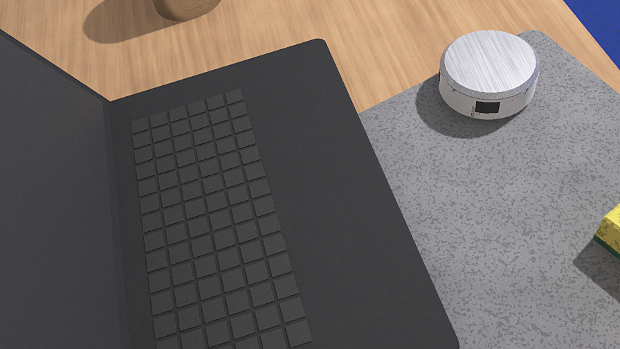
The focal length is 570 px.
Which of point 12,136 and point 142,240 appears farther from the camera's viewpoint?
point 142,240

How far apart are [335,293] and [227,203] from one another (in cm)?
12.5

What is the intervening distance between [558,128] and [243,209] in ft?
0.913

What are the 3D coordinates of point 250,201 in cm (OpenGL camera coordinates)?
(-5.0, -2.2, -48.1)

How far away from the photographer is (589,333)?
39.2 cm

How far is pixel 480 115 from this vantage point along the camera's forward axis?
500 mm

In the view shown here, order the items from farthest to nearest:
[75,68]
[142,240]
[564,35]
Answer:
[75,68] > [564,35] > [142,240]

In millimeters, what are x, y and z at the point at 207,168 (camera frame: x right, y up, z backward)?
(-91, 5, -507)

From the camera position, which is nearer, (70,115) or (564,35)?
(70,115)

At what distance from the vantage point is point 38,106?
475 mm

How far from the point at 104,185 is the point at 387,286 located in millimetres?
258

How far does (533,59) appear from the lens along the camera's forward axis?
1.623 feet

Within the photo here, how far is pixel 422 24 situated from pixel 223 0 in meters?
0.234

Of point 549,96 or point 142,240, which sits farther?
point 549,96

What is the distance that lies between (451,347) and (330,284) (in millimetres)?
97

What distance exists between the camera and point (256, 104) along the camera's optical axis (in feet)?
1.784

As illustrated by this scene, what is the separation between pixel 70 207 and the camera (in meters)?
0.445

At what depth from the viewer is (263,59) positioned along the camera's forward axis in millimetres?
578

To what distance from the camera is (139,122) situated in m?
0.552

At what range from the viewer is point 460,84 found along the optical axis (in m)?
0.490

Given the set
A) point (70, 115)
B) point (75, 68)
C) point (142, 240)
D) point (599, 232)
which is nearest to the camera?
point (599, 232)

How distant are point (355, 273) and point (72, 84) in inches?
12.56

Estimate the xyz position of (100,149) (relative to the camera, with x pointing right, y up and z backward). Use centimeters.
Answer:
(-19.0, 2.2, -52.0)
